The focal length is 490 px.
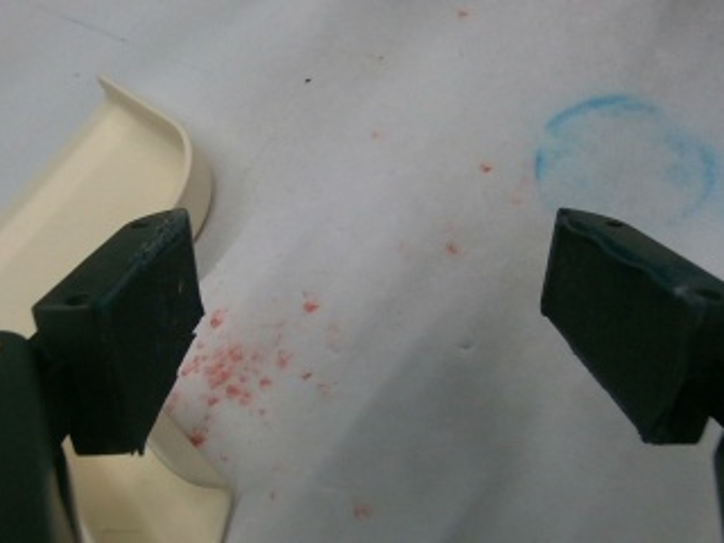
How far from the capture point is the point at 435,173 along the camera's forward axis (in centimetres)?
15.9

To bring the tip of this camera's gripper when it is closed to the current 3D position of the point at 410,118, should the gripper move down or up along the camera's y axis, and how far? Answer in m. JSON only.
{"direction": "up", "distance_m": 0.049}

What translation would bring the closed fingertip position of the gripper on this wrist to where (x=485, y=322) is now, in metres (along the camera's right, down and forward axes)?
(0.032, 0.018, 0.026)

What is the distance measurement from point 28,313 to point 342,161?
132 millimetres

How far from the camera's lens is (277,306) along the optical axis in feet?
0.505

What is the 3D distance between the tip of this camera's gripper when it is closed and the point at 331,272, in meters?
0.047

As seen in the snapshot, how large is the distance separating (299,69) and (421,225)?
0.094m

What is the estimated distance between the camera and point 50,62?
261 millimetres

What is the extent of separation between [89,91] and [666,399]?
0.266 metres

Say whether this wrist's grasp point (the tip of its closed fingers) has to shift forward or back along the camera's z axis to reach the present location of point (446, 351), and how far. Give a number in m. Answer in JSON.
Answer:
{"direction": "forward", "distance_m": 0.025}

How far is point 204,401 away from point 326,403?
0.129 feet

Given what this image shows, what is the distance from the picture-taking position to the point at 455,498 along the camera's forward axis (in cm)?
11.7

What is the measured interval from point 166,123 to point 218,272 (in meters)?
0.063

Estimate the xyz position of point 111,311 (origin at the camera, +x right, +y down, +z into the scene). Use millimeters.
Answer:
(-38, 6, 73)

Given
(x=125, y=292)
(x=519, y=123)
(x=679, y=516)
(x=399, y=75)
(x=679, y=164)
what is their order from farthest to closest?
1. (x=399, y=75)
2. (x=519, y=123)
3. (x=679, y=164)
4. (x=679, y=516)
5. (x=125, y=292)

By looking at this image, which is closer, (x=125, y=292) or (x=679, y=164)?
(x=125, y=292)

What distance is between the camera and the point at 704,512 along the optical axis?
0.104 meters

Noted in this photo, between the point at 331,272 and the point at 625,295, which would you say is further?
the point at 331,272

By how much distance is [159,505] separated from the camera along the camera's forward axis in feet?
0.444

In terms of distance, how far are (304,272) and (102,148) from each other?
0.122m

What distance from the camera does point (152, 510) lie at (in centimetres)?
13.5

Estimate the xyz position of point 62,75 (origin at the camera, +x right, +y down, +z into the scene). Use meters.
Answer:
(-0.157, -0.103, 0.251)

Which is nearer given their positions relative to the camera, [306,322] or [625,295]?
[625,295]

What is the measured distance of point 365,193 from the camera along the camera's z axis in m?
0.163

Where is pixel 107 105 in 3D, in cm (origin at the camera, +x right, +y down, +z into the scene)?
(-11.4, -7.5, 21.6)

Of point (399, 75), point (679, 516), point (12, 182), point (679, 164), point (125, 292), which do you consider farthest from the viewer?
point (12, 182)

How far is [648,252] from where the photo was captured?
0.263ft
